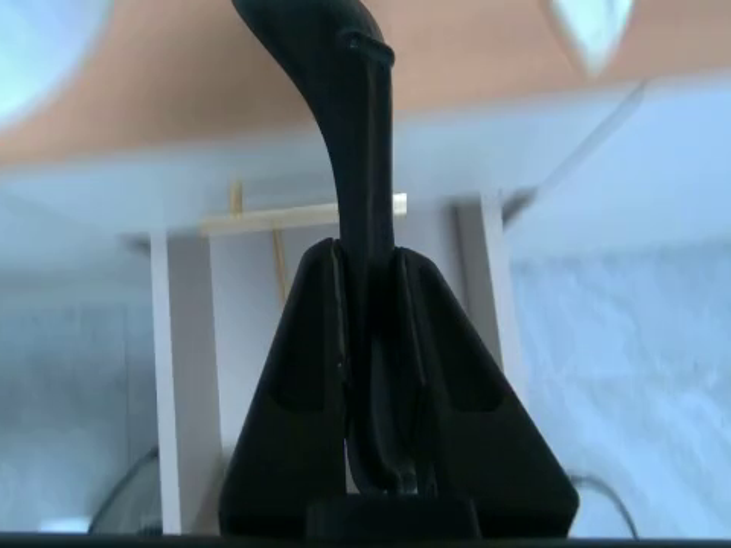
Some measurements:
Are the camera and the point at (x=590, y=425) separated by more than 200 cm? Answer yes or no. No
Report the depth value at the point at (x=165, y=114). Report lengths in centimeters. 23.6 cm
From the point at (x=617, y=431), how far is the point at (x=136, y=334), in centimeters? 93.4 cm
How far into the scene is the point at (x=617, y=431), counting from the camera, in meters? 0.917 m
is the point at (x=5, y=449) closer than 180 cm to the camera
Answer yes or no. Yes
